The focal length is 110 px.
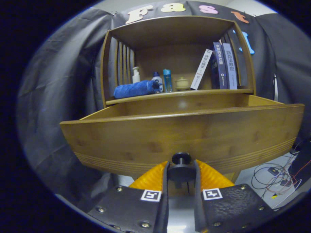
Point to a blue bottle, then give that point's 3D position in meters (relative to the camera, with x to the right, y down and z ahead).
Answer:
(167, 80), at (0.057, -0.228, 0.581)

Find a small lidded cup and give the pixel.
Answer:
(182, 83)

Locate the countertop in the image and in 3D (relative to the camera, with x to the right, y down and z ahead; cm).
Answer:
(199, 92), at (13.4, -8.5, 31.7)

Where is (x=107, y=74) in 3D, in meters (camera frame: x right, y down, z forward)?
(-0.204, -0.188, 0.394)

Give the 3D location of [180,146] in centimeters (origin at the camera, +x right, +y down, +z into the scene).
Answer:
(3.2, 4.6, 14.1)

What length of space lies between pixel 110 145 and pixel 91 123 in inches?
2.08

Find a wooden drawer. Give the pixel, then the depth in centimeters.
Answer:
(183, 134), 13.5 centimeters

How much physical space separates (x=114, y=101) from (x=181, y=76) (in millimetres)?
452

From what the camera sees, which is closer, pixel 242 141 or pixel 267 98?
pixel 242 141

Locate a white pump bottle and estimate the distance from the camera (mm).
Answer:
(136,74), 592 mm

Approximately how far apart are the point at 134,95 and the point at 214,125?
0.344 metres

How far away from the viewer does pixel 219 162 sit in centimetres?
13.6

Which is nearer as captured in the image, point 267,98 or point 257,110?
point 257,110

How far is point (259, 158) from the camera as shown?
118 millimetres

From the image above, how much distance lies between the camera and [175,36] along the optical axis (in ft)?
1.503

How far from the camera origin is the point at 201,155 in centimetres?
13.8

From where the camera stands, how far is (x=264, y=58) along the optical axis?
445mm

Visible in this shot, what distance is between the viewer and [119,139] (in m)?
0.160

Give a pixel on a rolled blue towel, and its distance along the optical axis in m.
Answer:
(135,88), 0.404 m

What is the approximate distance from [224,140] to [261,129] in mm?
66

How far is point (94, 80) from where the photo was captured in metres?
0.734

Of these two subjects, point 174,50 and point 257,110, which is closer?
point 257,110

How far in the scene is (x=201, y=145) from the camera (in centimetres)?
13.4
